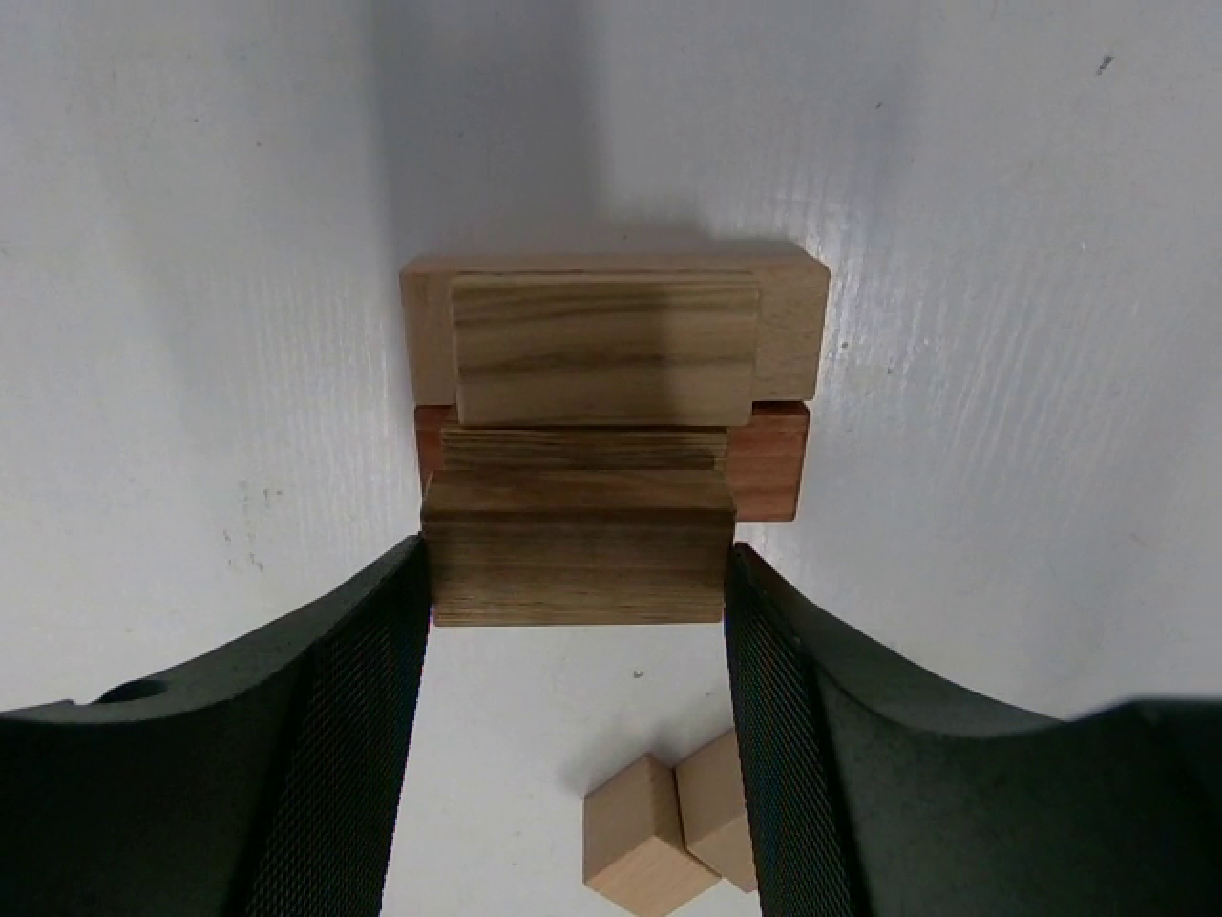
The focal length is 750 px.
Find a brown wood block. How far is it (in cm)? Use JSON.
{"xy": [638, 864], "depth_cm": 21.2}
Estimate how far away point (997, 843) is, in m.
0.048
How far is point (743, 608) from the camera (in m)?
0.119
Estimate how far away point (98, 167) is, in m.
0.150
